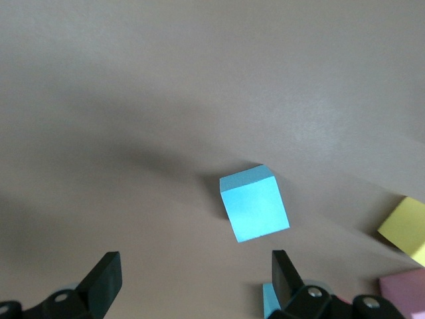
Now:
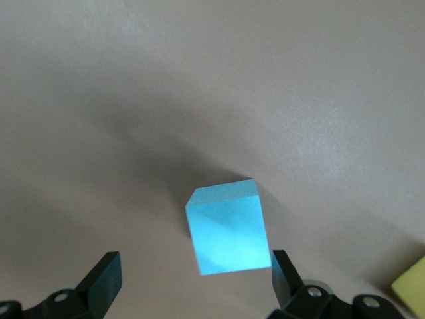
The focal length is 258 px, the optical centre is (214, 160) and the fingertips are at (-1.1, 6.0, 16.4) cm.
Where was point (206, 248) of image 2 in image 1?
[239, 222]
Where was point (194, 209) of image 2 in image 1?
[226, 193]
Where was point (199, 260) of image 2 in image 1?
[236, 232]
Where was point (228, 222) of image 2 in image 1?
[253, 200]
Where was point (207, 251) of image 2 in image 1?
[241, 224]
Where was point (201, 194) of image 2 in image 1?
[227, 181]
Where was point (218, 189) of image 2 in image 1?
[239, 175]
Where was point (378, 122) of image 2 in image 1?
[354, 107]
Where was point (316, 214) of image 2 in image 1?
[315, 184]
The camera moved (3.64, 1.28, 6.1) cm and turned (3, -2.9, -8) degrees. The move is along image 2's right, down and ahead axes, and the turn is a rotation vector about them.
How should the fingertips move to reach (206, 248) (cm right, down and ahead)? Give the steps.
In image 1: (239, 222)
Lens distortion: small
Corrected for the turn = (239, 222) rotated by (-3, 2.9, 8) degrees = (243, 241)
Parallax in x = 243 − 206 = 37 px
Pixels from centre = 243 − 214 = 29 px
Depth = (focal length × move right − pixels from centre × move ahead) / parallax = (258 × 3.64 − 29 × 6.1) / 37 = (939.12 − 176.9) / 37 = 762.22 / 37 = 20.6 cm
Right of the camera = (x − centre x) × depth / focal length = (206 − 214) × 20.6 / 258 = -0.6 cm
Down from the camera = (y − centre y) × depth / focal length = (248 − 160) × 20.6 / 258 = 7.0 cm
Offset = (right, down, depth) − fingertips = (-0.6, 7.0, 20.6) − (-1.1, 6.0, 16.4) = (0.5, 1.0, 4.2) cm
Between the fingers? no
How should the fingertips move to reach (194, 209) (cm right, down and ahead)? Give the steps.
In image 1: (226, 193)
Lens distortion: small
Corrected for the turn = (226, 193) rotated by (-3, 2.9, 8) degrees = (234, 209)
Parallax in x = 234 − 194 = 40 px
Pixels from centre = 234 − 214 = 20 px
Depth = (focal length × move right − pixels from centre × move ahead) / parallax = (258 × 3.64 − 20 × 6.1) / 40 = (939.12 − 122) / 40 = 817.12 / 40 = 20.4 cm
Right of the camera = (x − centre x) × depth / focal length = (194 − 214) × 20.4 / 258 = -1.6 cm
Down from the camera = (y − centre y) × depth / focal length = (209 − 160) × 20.4 / 258 = 3.9 cm
Offset = (right, down, depth) − fingertips = (-1.6, 3.9, 20.4) − (-1.1, 6.0, 16.4) = (-0.5, -2.1, 4.0) cm
Between the fingers? no
